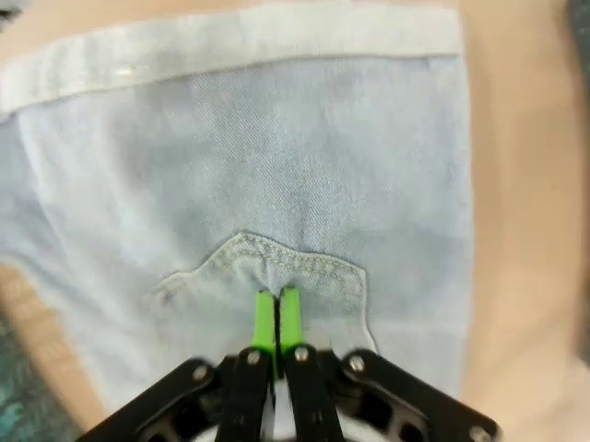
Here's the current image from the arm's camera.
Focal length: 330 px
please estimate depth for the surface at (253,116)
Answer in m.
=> Its depth is about 0.13 metres.
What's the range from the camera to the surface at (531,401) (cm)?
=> About 20 centimetres from the camera.
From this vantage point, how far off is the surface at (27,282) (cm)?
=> 17 centimetres, roughly.
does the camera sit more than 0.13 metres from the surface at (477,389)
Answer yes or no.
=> yes
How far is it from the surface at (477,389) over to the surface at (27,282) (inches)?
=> 13 inches
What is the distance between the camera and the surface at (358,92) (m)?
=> About 0.13 metres from the camera.
